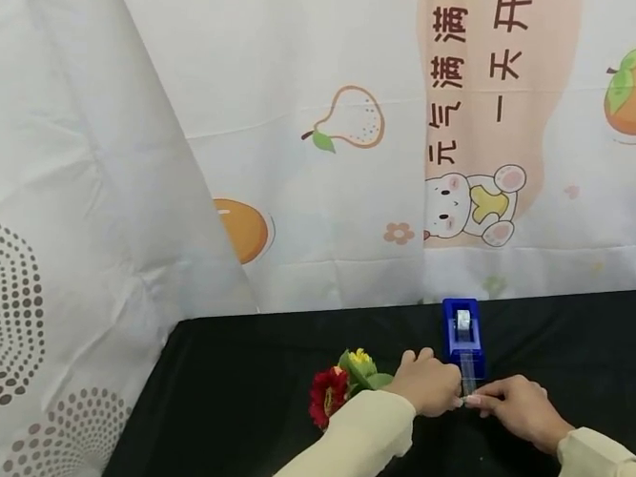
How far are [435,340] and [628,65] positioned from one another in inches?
21.63

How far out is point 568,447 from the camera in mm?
400

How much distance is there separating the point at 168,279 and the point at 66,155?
0.925 ft

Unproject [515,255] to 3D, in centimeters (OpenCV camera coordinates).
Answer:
(35.2, 3.2, 75.2)

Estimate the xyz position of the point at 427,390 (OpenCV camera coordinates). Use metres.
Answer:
(0.121, 0.188, 0.469)

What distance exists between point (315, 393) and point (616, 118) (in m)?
0.611

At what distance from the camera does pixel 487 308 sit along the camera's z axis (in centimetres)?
83.8

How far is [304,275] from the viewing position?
2.724 ft

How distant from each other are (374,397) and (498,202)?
1.388 ft

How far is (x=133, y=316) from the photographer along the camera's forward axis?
721mm

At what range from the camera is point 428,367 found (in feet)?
1.729

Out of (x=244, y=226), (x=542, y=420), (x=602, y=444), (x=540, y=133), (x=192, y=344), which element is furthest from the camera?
(x=192, y=344)

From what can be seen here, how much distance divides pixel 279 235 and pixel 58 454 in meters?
0.445

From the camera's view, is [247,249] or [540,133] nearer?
[540,133]

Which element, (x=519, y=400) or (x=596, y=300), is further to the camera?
(x=596, y=300)

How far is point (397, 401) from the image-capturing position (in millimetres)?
434

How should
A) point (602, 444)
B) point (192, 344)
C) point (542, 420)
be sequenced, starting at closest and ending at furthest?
point (602, 444) < point (542, 420) < point (192, 344)

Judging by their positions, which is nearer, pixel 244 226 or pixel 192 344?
pixel 244 226

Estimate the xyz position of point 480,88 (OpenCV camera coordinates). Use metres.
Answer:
(0.225, -0.230, 0.612)

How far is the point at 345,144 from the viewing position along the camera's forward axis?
2.206ft

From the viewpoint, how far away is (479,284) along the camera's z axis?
0.808 meters

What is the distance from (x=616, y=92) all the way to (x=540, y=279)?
0.357 meters

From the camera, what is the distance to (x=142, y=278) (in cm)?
80.8
